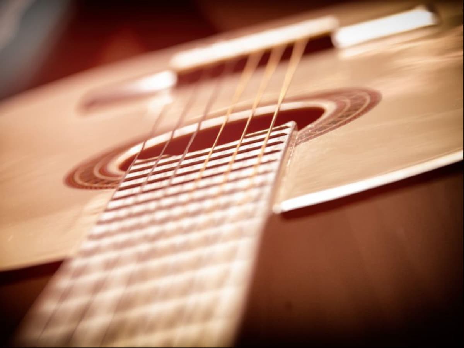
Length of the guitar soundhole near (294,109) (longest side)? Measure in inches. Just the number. 5.0
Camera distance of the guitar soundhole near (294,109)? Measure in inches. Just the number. 10.0
